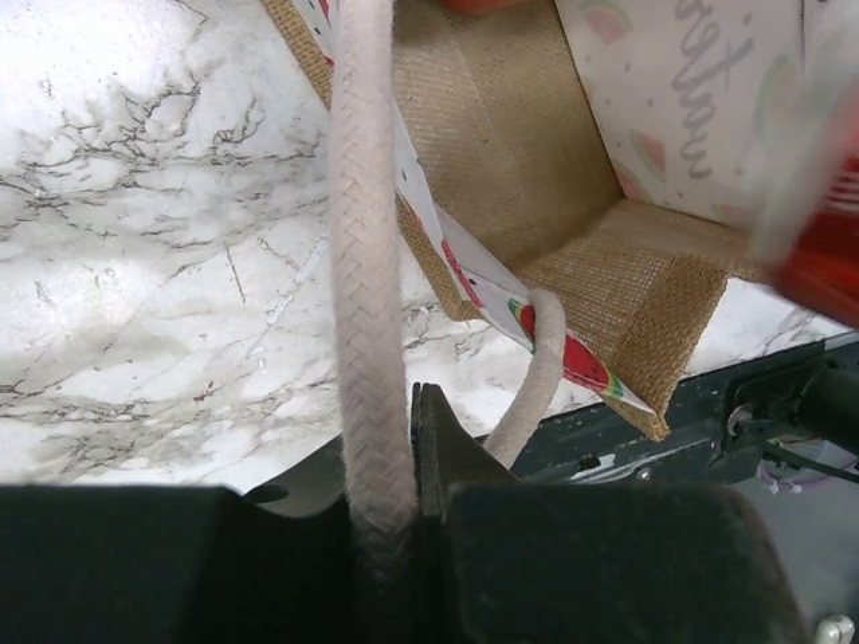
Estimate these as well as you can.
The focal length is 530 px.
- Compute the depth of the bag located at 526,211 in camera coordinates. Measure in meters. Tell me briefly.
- Somewhere near 0.300 m.
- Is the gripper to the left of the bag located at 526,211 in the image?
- Yes.
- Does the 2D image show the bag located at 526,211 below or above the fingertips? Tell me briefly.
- The bag located at 526,211 appears above the fingertips in the 2D image.
